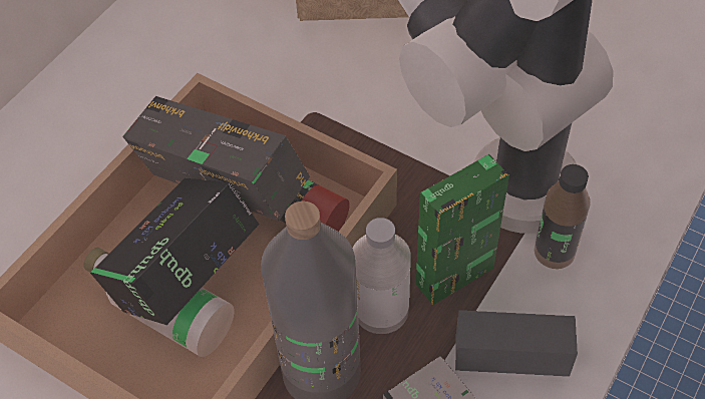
the box near (175,250) distance to camera = 1037 millimetres
the bottle near (563,219) depth value = 1090 millimetres
the spot at pixel (142,397) depth (from camera) = 1093 millimetres
the spot at pixel (482,124) compared to the spot at pixel (530,335), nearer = the spot at pixel (530,335)
shallower of the spot at pixel (591,181) and the spot at pixel (540,62) = the spot at pixel (540,62)
range the spot at pixel (591,181) to the bottle near (563,219) = 178 millimetres
the spot at pixel (80,311) distance from lens = 1158 millimetres
